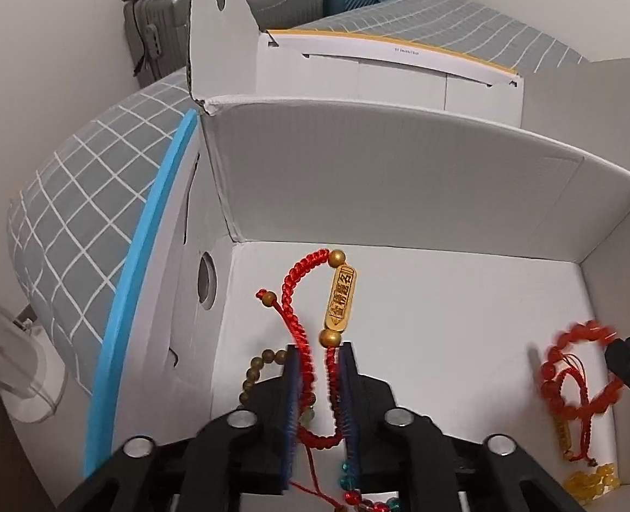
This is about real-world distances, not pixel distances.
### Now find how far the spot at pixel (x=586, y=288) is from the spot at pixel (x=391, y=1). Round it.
Estimated: 91 cm.

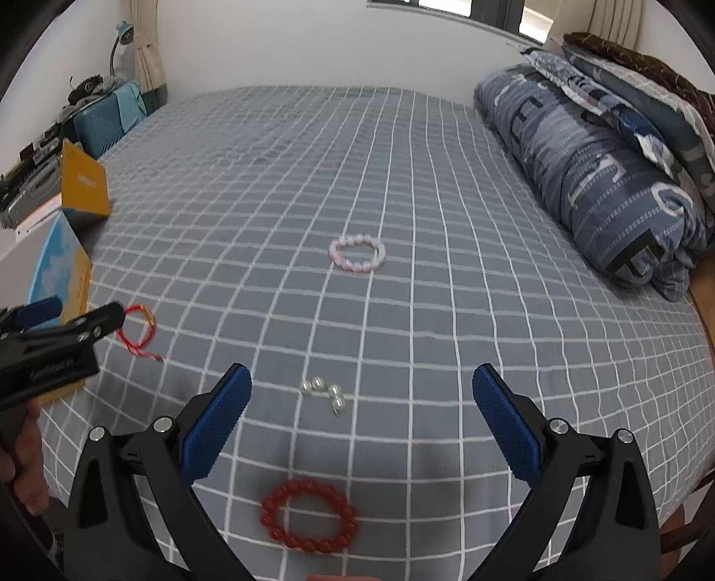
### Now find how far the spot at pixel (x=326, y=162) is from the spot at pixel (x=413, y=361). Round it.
Estimated: 46 cm.

